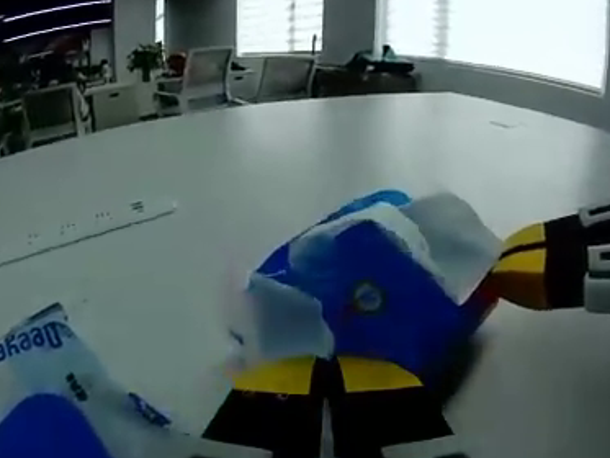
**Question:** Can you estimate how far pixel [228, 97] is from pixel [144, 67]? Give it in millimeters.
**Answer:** 967 mm

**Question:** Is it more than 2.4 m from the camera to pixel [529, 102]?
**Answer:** Nope

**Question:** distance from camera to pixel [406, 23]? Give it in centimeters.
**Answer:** 206.5 cm

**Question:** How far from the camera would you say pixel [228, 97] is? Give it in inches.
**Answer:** 95.1 in

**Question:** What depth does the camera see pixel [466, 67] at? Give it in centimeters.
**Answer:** 177.6 cm

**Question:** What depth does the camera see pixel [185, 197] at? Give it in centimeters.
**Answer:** 38.5 cm

